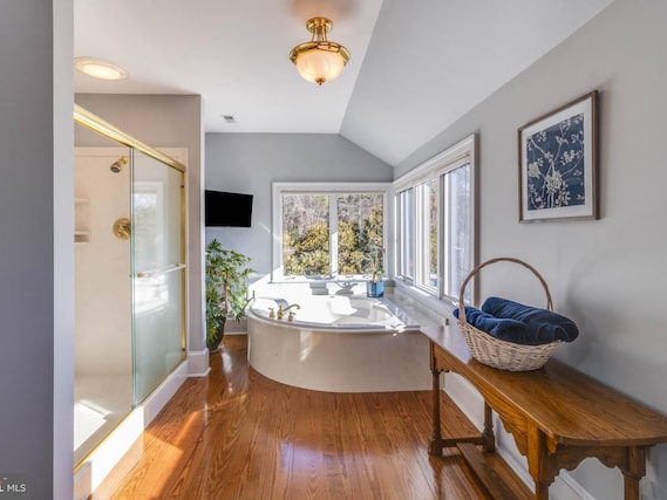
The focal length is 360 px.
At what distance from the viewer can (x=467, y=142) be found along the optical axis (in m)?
2.41

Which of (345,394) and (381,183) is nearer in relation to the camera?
(345,394)

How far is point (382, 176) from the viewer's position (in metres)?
4.50

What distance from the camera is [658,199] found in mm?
1149

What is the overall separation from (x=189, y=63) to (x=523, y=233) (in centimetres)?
247

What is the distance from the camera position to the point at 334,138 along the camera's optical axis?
14.6ft

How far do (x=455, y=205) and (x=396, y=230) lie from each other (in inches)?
58.9

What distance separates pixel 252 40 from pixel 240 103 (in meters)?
1.16

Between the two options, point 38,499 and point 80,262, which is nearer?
point 38,499

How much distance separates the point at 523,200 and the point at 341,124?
2657mm

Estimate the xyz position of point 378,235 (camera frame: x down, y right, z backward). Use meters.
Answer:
(-0.18, 0.56, -4.54)

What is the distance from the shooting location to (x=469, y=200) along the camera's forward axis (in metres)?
2.47

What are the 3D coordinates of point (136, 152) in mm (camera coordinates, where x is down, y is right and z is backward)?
(-652, -1322, -2365)

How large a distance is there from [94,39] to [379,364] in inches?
117

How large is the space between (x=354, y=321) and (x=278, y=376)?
3.81 ft

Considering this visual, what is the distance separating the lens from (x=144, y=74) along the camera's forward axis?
8.87ft

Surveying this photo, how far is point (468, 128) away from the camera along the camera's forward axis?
8.05 feet

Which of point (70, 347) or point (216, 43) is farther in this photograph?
point (216, 43)

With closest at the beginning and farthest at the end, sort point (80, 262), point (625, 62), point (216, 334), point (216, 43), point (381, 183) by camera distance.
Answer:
point (625, 62) < point (216, 43) < point (80, 262) < point (216, 334) < point (381, 183)

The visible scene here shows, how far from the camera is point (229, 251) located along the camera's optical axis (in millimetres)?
4254

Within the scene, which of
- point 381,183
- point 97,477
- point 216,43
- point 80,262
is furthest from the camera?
point 381,183

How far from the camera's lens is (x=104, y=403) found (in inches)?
87.5

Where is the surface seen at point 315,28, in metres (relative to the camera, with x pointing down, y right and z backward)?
(-1.29, -0.10, -2.08)
